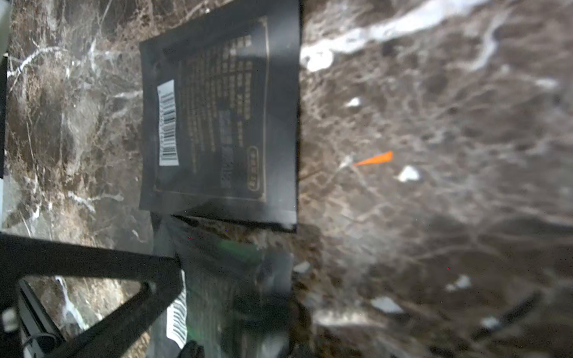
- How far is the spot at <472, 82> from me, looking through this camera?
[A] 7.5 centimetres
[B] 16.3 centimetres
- A
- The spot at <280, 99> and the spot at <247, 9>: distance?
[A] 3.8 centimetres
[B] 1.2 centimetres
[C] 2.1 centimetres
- A
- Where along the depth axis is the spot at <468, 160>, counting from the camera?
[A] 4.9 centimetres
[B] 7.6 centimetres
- B
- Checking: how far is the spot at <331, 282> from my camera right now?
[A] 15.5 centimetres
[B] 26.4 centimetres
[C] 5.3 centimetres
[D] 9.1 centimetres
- D
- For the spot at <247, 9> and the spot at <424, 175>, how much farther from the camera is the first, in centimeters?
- 2.7 centimetres
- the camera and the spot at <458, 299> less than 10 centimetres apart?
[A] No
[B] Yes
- B
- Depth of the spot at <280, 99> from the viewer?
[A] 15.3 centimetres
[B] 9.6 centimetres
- B
